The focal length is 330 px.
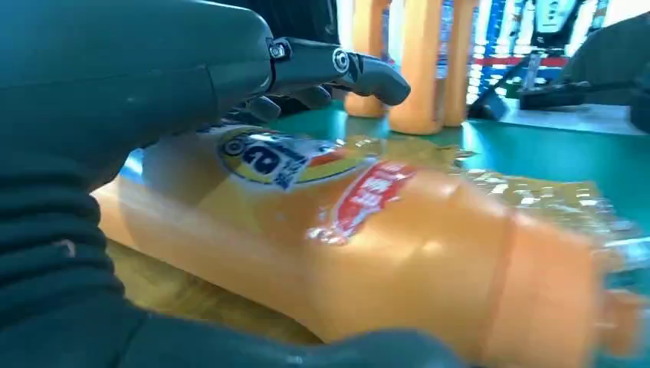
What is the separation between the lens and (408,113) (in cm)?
46.5

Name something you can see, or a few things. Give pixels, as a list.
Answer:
- bottle [369, 245]

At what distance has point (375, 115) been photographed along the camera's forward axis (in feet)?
1.91
